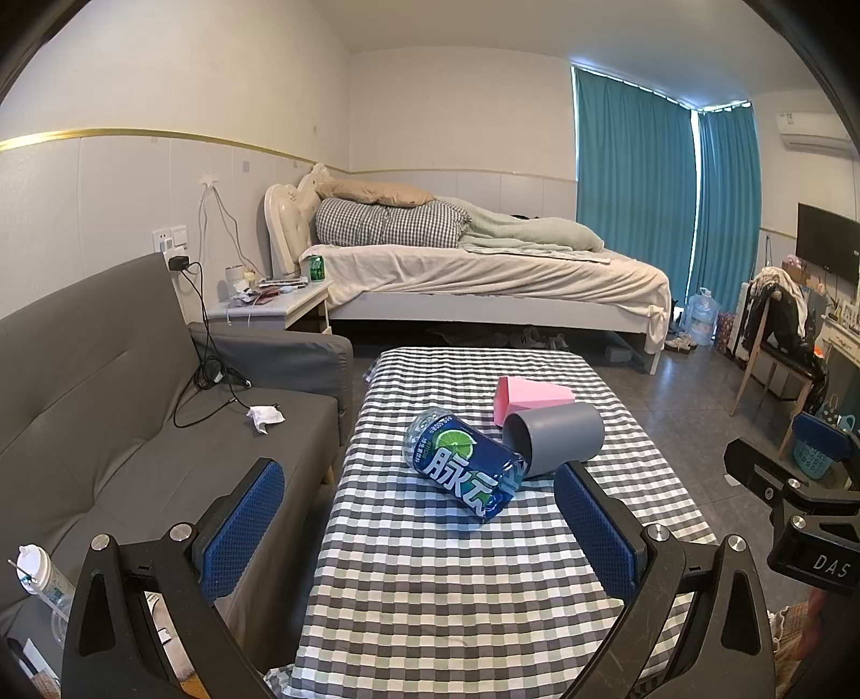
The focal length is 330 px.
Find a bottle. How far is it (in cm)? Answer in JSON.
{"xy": [470, 464], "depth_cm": 26.9}
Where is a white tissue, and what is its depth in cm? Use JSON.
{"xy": [264, 416], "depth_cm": 71.2}
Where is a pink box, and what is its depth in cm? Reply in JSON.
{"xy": [515, 391], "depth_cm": 38.2}
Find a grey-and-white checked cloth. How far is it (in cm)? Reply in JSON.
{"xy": [428, 603], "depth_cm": 20.5}
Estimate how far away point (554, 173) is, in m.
2.45
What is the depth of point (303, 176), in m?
1.76
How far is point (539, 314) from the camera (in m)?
1.51
